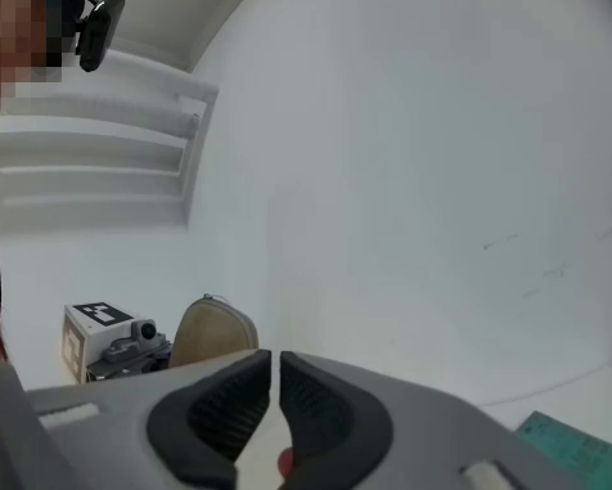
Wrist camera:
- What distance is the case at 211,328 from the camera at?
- 0.135 m
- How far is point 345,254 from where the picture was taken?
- 0.452 m
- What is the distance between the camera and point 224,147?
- 0.712 m
